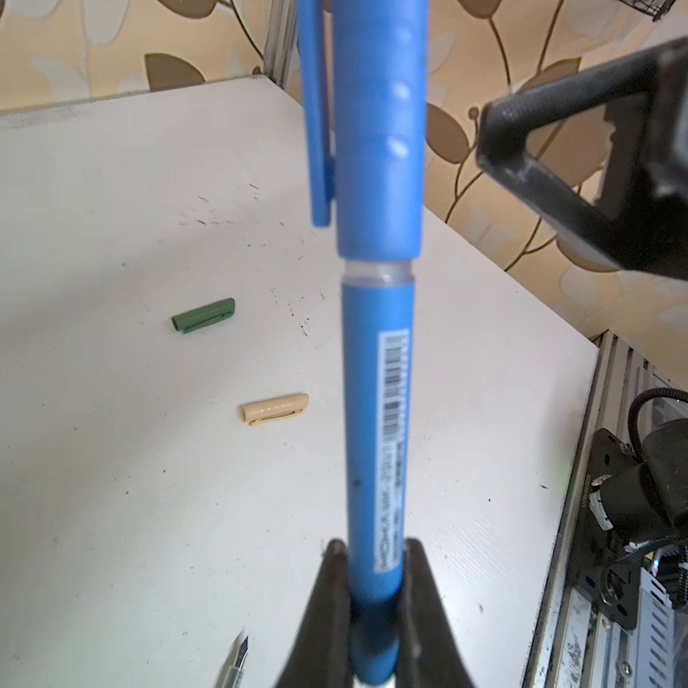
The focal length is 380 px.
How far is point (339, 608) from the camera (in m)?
0.07
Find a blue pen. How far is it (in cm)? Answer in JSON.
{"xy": [374, 170], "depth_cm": 5.1}
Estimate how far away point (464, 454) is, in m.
0.39
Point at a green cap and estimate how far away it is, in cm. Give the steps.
Location: (217, 311)
Edge pixels: (174, 326), (235, 305)
Size in the image = √((235 - 174)² + (326 - 305)²) = 65 px
Real size ≈ 5.6 cm
Distance from the camera = focal length · real size / size in the image = 380 · 5.6 / 65 = 32.7 cm
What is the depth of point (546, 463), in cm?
42.4
